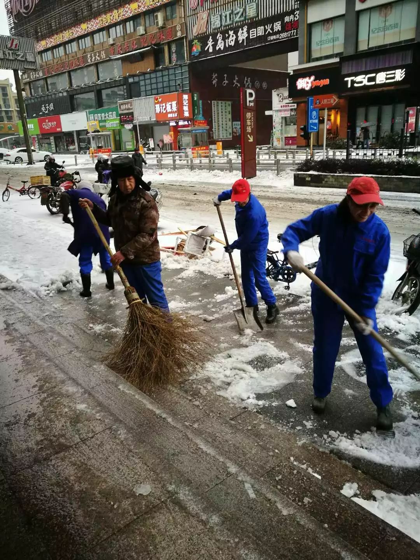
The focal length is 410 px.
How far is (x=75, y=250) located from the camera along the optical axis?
19.6 feet

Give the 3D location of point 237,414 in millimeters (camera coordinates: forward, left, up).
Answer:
(3219, -212, -1055)

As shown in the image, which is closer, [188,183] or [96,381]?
[96,381]

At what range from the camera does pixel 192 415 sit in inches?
127

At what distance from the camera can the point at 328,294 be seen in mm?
2668

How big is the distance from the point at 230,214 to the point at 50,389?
838 centimetres

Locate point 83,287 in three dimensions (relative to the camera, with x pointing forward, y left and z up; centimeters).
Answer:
(600, 184, -10)

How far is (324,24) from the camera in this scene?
27.5 m

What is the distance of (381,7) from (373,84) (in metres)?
4.31

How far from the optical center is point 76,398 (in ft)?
11.4

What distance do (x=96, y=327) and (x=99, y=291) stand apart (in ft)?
4.43

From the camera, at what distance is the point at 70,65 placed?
178 feet

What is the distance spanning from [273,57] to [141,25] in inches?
570

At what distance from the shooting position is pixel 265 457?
2.76 meters

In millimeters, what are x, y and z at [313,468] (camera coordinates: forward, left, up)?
(2654, -669, -1219)

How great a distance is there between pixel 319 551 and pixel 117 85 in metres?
53.6

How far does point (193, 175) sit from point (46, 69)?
50.0 metres

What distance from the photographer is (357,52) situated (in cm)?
2586

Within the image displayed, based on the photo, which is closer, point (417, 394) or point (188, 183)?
point (417, 394)

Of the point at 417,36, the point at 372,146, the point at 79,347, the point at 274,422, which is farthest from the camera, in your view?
the point at 417,36

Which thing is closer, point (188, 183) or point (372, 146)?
point (372, 146)

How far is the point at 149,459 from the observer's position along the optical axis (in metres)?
2.73

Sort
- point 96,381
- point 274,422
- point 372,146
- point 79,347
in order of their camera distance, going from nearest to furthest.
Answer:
1. point 274,422
2. point 96,381
3. point 79,347
4. point 372,146
